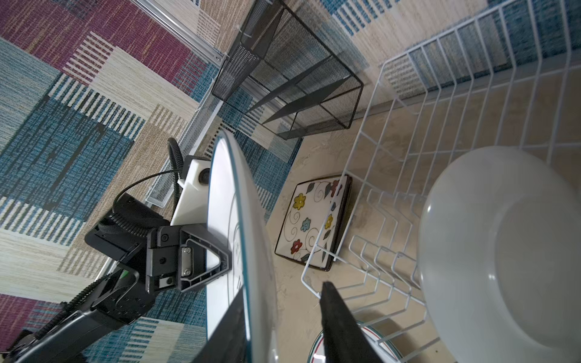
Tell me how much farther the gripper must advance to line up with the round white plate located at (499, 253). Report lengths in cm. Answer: Estimated 5.1 centimeters.
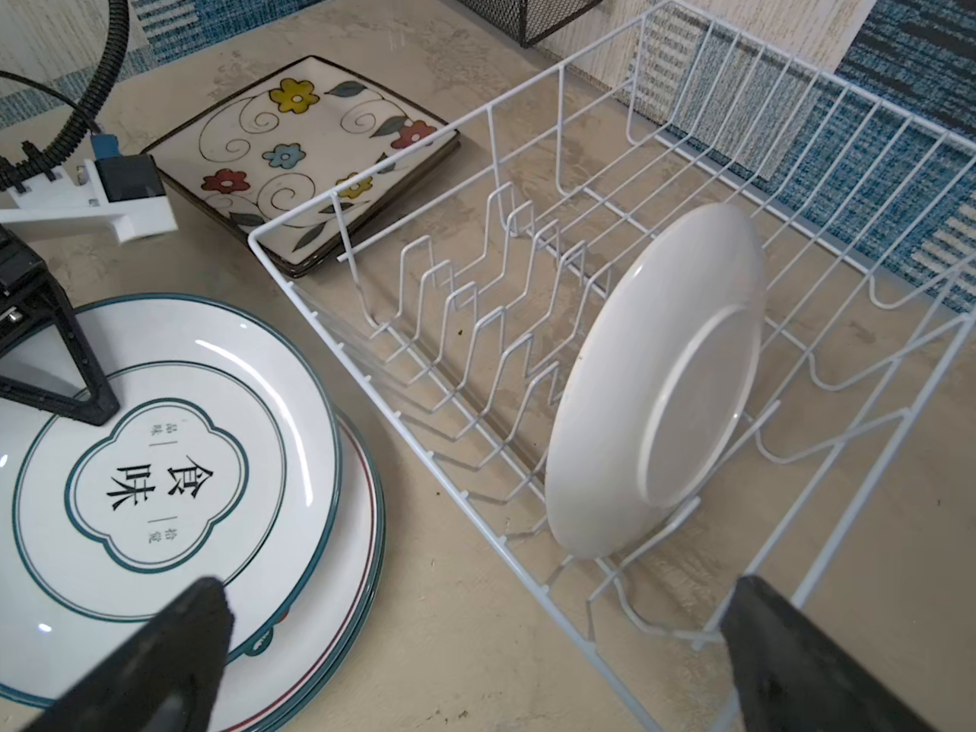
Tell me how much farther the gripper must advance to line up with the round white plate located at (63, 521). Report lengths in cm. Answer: Estimated 15.8 centimeters.
